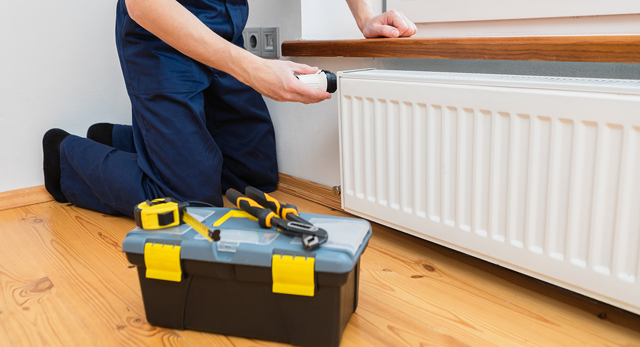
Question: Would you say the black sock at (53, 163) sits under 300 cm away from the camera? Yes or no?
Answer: Yes

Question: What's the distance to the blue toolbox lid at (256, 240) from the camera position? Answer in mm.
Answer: 1157 mm

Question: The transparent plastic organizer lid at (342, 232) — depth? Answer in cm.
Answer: 118.4 cm

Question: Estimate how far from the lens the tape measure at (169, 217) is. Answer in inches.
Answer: 47.9 in

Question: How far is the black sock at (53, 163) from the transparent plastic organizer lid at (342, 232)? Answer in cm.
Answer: 105.8 cm

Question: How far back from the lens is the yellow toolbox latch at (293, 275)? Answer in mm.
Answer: 1129 mm

